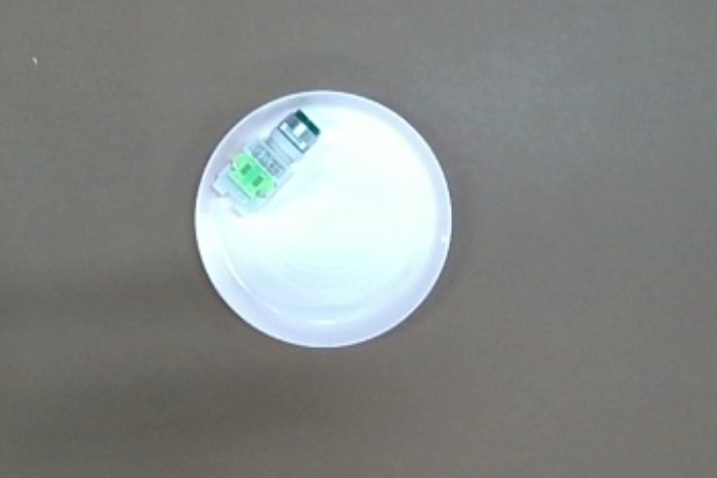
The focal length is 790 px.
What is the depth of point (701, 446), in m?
0.60
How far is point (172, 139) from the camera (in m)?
0.58
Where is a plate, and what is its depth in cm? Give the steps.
Pixel: (342, 256)
Endpoints: (232, 128), (413, 309)
Span in pixels = √((413 − 232)² + (309 − 128)²) = 256 px
True span ≈ 18.3 cm
Distance from the camera = focal length × true span ÷ span in pixels = 790 × 18.3 ÷ 256 = 56.5 cm
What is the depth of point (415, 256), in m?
0.58
